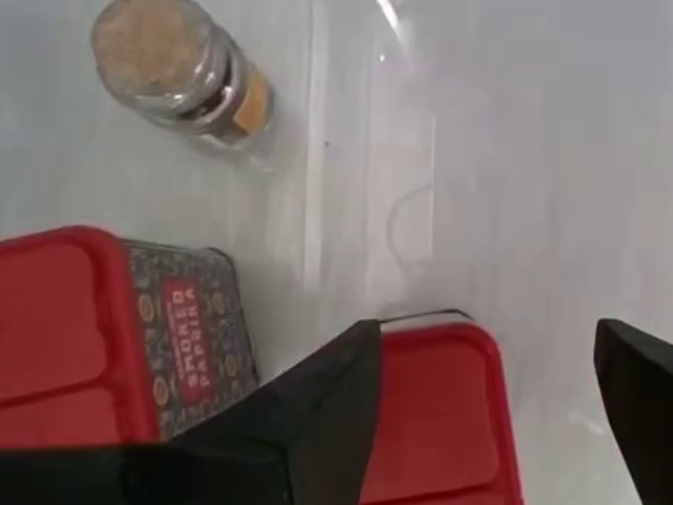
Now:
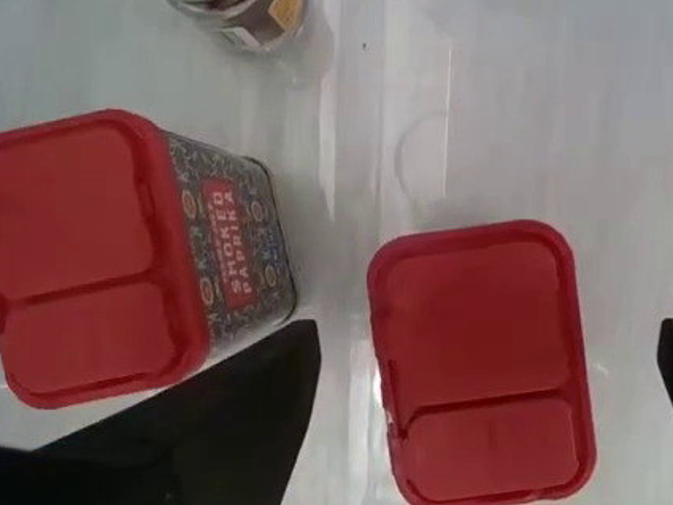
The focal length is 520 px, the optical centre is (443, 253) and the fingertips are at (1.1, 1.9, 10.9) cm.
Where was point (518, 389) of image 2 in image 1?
[449, 484]
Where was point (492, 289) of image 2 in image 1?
[426, 389]
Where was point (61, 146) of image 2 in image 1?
[25, 262]
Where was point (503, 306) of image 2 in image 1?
[436, 404]
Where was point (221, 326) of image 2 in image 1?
[174, 423]
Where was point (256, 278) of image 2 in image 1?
[215, 370]
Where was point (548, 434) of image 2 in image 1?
out of view
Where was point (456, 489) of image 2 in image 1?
out of view
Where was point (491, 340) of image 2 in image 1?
[424, 437]
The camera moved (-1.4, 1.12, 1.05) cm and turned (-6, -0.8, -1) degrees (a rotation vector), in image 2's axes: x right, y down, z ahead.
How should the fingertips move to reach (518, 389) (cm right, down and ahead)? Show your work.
Same point in image 1: (449, 484)
Lens distortion: small
Corrected for the turn = (449, 484) rotated by (6, 0.8, 1) degrees = (452, 422)
Parallax in x = 452 - 518 = -66 px
Pixels from centre = 452 - 443 = 9 px
Depth = (focal length * move right - pixels from centre * move ahead) / parallax = (520 * (-1.4) - 9 * 1.05) / (-66) = (-728 - 9.45) / (-66) = -737.45 / (-66) = 11.2 cm
Right of the camera = (x - centre x) * depth / focal length = (518 - 443) * 11.2 / 520 = 1.6 cm
Down from the camera = (y - centre y) * depth / focal length = (389 - 253) * 11.2 / 520 = 2.9 cm
Offset = (right, down, depth) - fingertips = (1.6, 2.9, 11.2) - (1.1, 1.9, 10.9) = (0.5, 1.0, 0.3) cm
Between the fingers? maybe
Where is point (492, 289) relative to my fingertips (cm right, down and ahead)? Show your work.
Same point in image 1: (426, 389)
Lens distortion: small
Corrected for the turn = (426, 389) rotated by (6, 0.8, 1) degrees = (432, 332)
Parallax in x = 432 - 492 = -60 px
Pixels from centre = 432 - 443 = -11 px
Depth = (focal length * move right - pixels from centre * move ahead) / parallax = (520 * (-1.4) - (-11) * 1.05) / (-60) = (-728 - (-11.55)) / (-60) = -716.45 / (-60) = 11.9 cm
Right of the camera = (x - centre x) * depth / focal length = (492 - 443) * 11.9 / 520 = 1.1 cm
Down from the camera = (y - centre y) * depth / focal length = (289 - 253) * 11.9 / 520 = 0.8 cm
Offset = (right, down, depth) - fingertips = (1.1, 0.8, 11.9) - (1.1, 1.9, 10.9) = (0.0, -1.1, 1.0) cm
Between the fingers? maybe
